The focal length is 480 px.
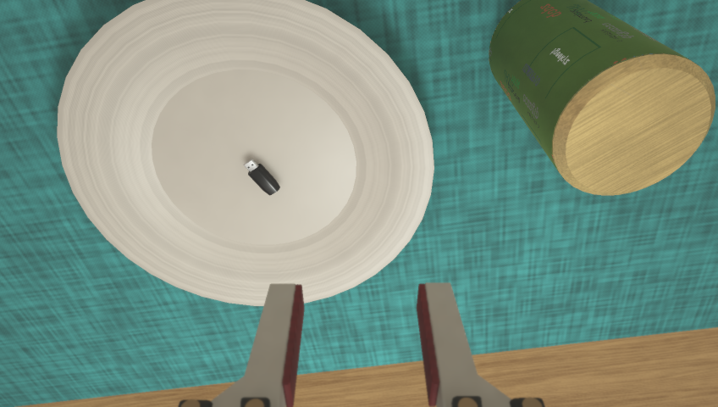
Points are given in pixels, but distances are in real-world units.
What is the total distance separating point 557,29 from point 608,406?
1.951 m

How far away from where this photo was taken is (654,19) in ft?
0.959

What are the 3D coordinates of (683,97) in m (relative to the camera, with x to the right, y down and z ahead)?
(0.129, -0.042, 0.191)

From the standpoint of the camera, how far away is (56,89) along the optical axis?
31.0cm

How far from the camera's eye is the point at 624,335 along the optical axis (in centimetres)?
46.5

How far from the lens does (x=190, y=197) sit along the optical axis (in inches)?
14.00

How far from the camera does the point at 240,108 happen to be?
31.6 centimetres

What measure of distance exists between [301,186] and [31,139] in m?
0.187

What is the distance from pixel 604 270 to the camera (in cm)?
41.4

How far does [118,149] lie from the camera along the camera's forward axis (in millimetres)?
324

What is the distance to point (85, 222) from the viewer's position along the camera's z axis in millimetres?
372

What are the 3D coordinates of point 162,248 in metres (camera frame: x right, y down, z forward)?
(-0.152, 0.035, 0.371)

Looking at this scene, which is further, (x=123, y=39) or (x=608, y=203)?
(x=608, y=203)

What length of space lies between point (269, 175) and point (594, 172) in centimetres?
21.1

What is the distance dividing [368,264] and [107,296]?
0.233 m

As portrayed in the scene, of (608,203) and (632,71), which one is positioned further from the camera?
(608,203)
